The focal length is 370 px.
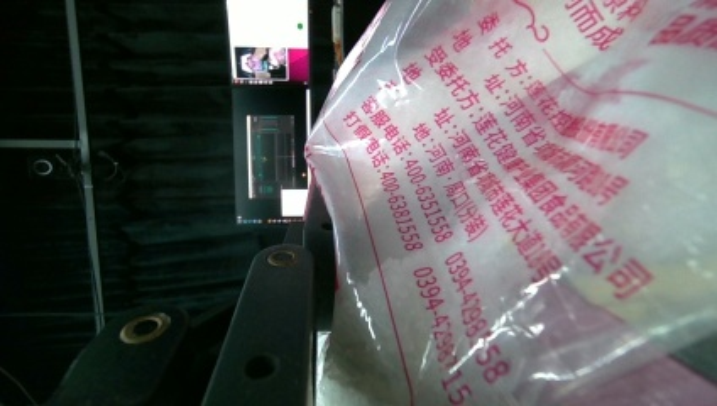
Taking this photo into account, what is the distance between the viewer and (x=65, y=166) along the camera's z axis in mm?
1961

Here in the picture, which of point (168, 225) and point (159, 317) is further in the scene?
point (168, 225)

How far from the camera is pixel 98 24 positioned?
73.30 inches

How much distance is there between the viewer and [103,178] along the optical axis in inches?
78.12

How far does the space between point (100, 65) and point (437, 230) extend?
2.376 m

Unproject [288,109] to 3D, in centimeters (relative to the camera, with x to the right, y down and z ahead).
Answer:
(-34.4, -46.0, 179.4)

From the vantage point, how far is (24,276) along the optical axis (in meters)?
2.035

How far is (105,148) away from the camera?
195.8 centimetres

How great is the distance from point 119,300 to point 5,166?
0.913 meters

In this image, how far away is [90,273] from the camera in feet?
6.765

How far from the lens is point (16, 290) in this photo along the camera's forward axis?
6.695ft

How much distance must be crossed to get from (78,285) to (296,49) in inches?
70.62

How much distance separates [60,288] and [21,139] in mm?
835

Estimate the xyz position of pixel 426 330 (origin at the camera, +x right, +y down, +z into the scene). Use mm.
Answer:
(14, 27, 77)

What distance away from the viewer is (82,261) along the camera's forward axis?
204.9 centimetres

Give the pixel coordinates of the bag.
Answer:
(525, 212)
